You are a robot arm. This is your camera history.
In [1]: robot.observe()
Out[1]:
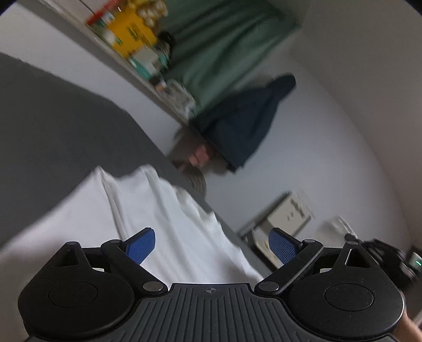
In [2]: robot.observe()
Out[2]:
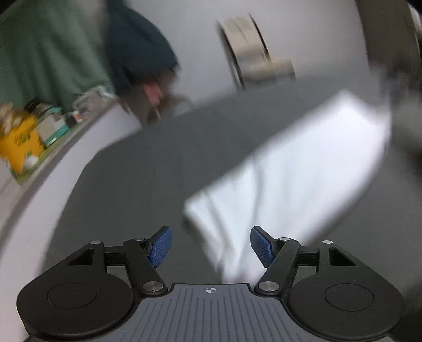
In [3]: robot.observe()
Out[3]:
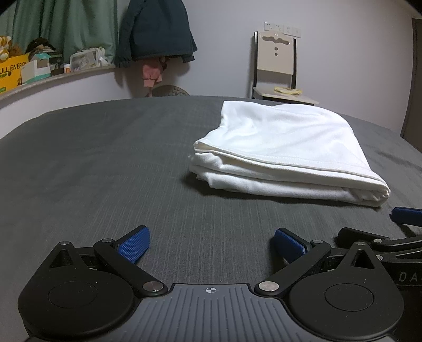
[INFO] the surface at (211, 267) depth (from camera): 0.14 metres
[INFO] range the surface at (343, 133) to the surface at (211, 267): 0.26 metres
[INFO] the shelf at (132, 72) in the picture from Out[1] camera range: 0.64 metres
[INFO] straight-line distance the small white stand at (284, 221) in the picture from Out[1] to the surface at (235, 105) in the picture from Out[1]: 1.19 metres
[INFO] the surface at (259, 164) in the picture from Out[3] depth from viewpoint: 0.19 metres
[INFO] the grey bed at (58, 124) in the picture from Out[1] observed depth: 0.25 metres
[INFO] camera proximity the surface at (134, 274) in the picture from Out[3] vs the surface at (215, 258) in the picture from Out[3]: The surface at (134, 274) in the picture from Out[3]
